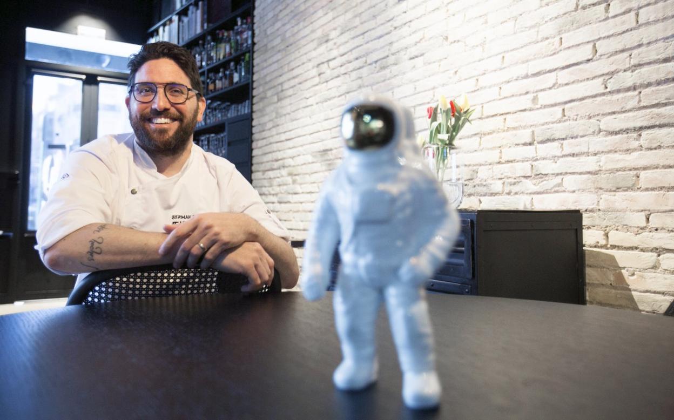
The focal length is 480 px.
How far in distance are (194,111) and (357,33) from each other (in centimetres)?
198

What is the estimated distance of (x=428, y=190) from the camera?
1.43 ft

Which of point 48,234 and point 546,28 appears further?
point 546,28

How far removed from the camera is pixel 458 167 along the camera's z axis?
2186mm

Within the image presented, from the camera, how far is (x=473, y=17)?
8.04ft

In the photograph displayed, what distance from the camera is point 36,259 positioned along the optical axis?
16.5 feet

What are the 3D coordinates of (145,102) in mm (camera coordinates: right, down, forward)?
(-626, -351, 1574)

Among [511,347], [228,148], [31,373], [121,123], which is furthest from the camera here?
[121,123]

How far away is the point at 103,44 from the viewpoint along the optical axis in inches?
223

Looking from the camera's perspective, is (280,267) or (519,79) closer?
(280,267)

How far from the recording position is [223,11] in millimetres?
4793

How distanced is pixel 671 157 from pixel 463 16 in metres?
1.25

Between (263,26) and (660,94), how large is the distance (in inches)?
136

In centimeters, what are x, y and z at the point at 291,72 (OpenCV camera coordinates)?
(-38, -116, 406)

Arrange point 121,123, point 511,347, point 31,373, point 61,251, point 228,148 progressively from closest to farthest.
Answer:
point 31,373 → point 511,347 → point 61,251 → point 228,148 → point 121,123

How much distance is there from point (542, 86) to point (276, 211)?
2.58m

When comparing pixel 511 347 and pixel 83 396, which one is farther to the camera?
pixel 511 347

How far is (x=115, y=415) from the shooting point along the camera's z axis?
41cm

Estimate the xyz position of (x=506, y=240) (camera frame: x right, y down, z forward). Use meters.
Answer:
(0.65, 0.12, 1.83)

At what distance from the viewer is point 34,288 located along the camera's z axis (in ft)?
16.4

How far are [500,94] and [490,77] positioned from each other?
0.37ft

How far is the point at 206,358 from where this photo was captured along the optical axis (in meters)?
0.57

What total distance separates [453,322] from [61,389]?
1.79 feet
